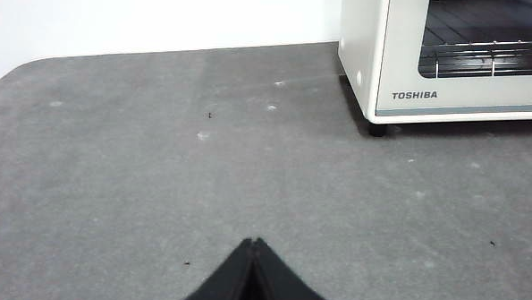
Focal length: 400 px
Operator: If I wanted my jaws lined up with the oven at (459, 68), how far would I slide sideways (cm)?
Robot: 18.5 cm to the right
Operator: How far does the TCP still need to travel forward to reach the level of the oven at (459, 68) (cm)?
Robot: roughly 27.1 cm
